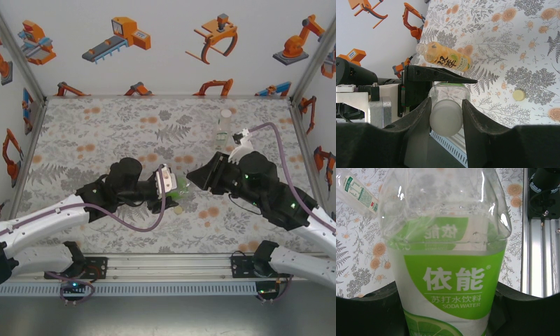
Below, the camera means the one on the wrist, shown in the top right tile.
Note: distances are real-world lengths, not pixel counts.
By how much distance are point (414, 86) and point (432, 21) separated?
1.949 feet

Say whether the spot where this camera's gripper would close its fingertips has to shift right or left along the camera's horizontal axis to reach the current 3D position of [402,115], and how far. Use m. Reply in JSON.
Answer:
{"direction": "left", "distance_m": 0.067}

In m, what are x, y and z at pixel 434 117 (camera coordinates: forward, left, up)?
(0.128, 0.013, -0.032)

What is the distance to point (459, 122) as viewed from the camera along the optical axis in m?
0.129

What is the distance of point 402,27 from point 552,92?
743 millimetres

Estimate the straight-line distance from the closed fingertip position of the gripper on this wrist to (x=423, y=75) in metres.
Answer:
0.070

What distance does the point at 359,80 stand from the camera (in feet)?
0.677

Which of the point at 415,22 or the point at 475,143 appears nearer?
the point at 475,143

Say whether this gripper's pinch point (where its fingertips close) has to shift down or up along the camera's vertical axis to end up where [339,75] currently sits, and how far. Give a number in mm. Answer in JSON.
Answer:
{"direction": "up", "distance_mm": 30}

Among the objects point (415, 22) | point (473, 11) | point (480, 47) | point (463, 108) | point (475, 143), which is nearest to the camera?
point (475, 143)

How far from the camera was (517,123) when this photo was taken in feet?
1.194

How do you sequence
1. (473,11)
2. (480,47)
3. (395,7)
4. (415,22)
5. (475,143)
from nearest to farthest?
1. (475,143)
2. (480,47)
3. (473,11)
4. (395,7)
5. (415,22)

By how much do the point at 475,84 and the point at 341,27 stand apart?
0.613 meters

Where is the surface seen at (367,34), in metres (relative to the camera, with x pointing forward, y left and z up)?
(0.655, 0.389, 0.236)

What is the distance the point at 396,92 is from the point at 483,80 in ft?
1.056

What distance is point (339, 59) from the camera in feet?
0.646

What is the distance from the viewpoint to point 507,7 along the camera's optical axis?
16.76 inches

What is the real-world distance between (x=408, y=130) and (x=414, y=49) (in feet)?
2.727

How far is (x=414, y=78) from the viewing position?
7.58 inches

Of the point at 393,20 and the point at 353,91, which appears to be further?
the point at 393,20

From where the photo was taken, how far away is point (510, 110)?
1.251 feet

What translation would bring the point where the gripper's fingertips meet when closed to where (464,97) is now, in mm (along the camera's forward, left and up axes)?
(34, -22, 1)

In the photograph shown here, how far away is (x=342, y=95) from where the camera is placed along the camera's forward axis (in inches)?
5.50

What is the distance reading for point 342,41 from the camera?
599 mm

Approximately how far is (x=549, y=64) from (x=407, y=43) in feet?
2.299

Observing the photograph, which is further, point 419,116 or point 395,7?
point 395,7

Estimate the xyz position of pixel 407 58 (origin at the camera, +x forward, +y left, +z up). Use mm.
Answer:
(824, 247, 153)
